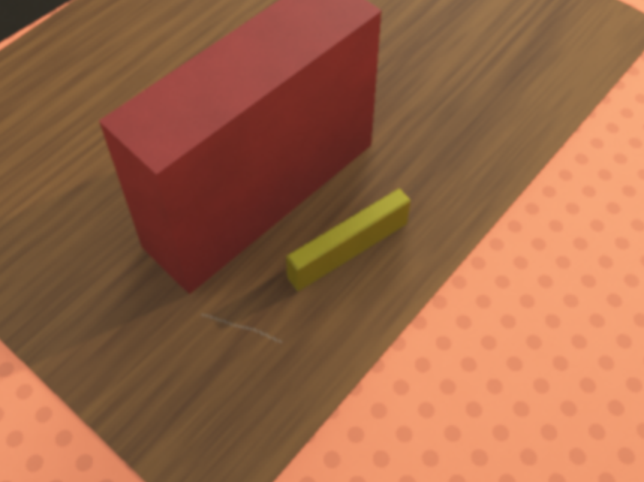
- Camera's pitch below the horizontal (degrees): 59°
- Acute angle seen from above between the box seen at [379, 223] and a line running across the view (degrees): 35°
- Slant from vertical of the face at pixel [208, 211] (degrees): 0°
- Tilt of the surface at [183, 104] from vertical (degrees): 90°
